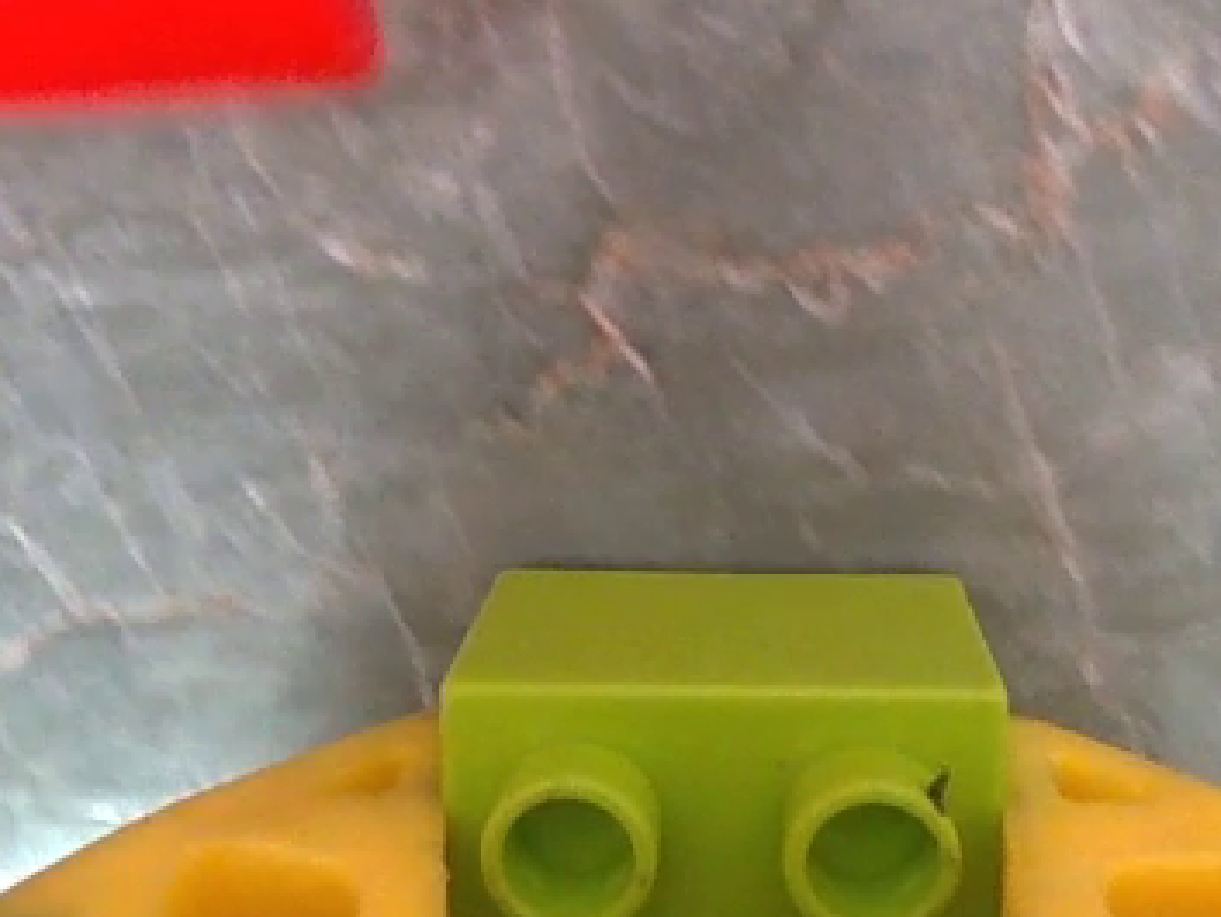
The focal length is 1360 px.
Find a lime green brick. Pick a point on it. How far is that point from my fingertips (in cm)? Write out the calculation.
Where the fingertips would meet: at (749, 788), depth: about 9.3 cm
Lime green brick: at (724, 759), depth: about 7.4 cm
Forward = object depth - fingertip depth = 7.4 - 9.3 = -1.9 cm
Right of the fingertips: about -0.1 cm
Down from the fingertips: about -0.9 cm
Straight-line distance = sqrt(forward^2 + right^2 + down^2) = sqrt((-1.9)^2 + (-0.1)^2 + (-0.9)^2) = 2.1 cm
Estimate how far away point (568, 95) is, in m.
0.090
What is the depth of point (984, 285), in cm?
9.2
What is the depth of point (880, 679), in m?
0.075
